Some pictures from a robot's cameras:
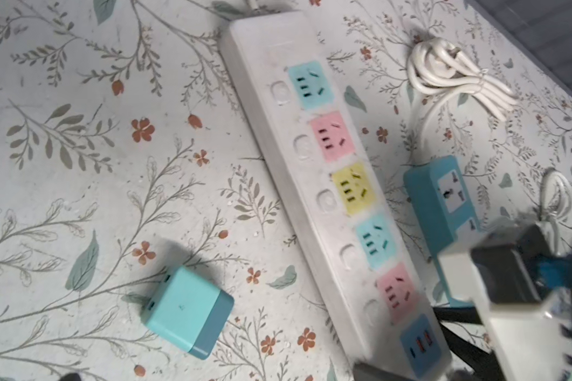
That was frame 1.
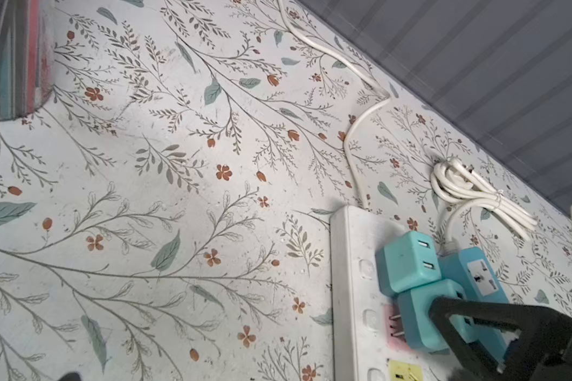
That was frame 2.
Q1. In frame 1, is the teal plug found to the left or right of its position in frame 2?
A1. Left

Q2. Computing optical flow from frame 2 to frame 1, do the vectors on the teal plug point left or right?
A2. Left

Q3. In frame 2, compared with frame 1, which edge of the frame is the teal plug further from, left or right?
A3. Left

